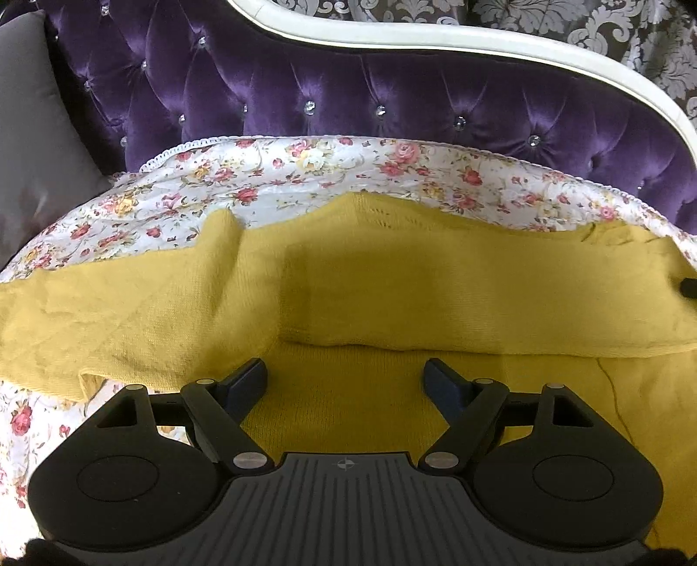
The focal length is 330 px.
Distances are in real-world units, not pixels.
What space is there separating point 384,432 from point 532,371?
8.9 cm

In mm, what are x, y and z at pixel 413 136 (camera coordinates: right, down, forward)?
(86, -192, 366)

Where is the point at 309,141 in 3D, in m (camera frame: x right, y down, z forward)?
(-0.038, -0.167, 0.335)

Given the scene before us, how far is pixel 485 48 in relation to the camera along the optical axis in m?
0.292

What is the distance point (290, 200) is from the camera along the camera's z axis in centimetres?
28.1

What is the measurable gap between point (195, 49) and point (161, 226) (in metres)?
0.294

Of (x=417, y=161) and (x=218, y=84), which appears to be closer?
(x=417, y=161)

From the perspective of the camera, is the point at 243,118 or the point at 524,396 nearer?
the point at 524,396

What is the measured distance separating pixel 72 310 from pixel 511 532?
0.275m

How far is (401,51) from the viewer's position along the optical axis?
0.321m

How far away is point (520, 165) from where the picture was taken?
1.034 ft

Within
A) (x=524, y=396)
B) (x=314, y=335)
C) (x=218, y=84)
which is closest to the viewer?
(x=524, y=396)

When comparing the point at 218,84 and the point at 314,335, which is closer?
the point at 314,335

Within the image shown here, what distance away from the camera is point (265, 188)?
301mm

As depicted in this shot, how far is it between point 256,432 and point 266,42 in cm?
45.5

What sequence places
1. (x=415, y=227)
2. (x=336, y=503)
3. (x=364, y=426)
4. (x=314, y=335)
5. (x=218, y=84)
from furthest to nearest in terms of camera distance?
(x=218, y=84) > (x=415, y=227) > (x=314, y=335) > (x=364, y=426) > (x=336, y=503)

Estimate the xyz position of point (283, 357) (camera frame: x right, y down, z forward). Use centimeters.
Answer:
(-3.0, 3.3, 15.9)

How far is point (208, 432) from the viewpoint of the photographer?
2.73 inches

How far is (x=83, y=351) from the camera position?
0.159 metres

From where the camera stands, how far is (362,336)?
166 millimetres

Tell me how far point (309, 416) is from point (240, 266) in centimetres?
11.8

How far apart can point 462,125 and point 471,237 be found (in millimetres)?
203

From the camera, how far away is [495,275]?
0.201 m
